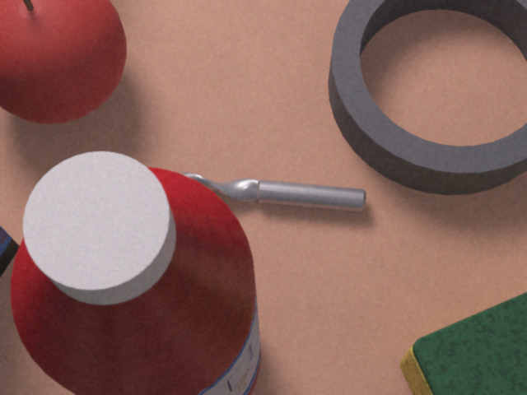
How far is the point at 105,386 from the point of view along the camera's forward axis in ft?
0.679

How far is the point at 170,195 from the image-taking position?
20.7cm

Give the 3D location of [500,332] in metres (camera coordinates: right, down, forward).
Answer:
(0.080, 0.045, 0.289)

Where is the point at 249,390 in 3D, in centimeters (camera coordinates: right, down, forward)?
(-0.5, 6.8, 30.5)

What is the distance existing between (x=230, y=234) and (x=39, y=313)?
0.051 m

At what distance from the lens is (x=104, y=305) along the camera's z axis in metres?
0.189

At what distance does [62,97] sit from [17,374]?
106 mm

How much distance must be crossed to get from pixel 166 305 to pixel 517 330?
14.4 cm

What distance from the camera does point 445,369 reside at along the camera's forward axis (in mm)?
285

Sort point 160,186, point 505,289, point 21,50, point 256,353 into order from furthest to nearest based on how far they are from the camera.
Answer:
1. point 505,289
2. point 21,50
3. point 256,353
4. point 160,186

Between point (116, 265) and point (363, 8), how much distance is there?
8.30 inches

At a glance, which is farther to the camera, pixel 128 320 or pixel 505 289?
pixel 505 289

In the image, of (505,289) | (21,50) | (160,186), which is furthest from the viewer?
(505,289)

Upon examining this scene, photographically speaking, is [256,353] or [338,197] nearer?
[256,353]

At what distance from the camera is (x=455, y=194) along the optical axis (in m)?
0.346

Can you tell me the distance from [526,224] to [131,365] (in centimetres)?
19.7

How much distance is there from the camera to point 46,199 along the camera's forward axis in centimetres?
17.8

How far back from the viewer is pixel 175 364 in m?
0.206

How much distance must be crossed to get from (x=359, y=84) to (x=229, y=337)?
0.155 meters

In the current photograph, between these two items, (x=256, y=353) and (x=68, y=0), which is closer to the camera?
(x=256, y=353)

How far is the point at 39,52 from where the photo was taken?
12.29 inches

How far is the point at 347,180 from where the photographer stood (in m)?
0.350

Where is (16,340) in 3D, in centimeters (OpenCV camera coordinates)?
(-9.5, 5.5, 32.8)
